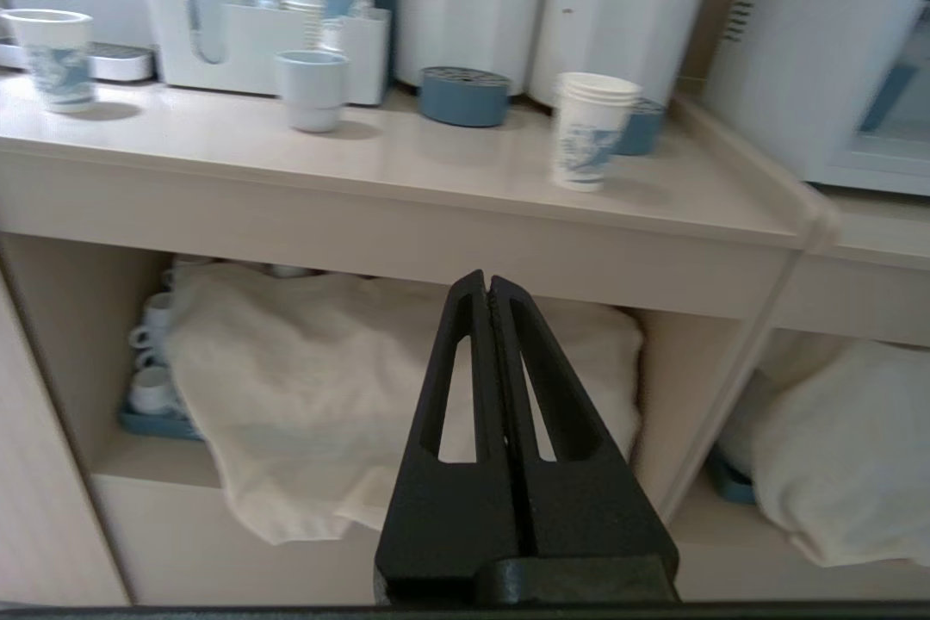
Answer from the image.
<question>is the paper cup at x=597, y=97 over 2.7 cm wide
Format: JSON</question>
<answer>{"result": true}</answer>
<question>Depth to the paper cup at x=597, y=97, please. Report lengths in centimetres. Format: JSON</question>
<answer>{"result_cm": 50.7}</answer>
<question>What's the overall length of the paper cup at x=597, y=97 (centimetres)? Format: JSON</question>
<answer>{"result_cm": 11.4}</answer>
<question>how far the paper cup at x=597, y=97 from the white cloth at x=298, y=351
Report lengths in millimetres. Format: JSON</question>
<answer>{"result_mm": 526}</answer>
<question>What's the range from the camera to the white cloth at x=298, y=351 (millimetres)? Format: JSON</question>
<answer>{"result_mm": 816}</answer>
